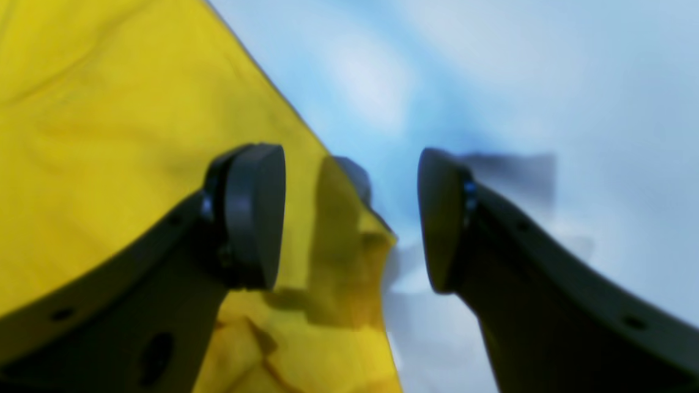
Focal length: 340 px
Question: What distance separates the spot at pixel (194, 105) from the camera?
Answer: 173 mm

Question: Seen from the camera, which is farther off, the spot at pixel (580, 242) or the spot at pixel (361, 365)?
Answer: the spot at pixel (361, 365)

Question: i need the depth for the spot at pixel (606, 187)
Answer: 139 mm

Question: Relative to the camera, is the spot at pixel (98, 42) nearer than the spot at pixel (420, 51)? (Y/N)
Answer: N

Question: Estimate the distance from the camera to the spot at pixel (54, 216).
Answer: 202 mm

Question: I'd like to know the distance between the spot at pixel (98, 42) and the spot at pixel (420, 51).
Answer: 170 mm

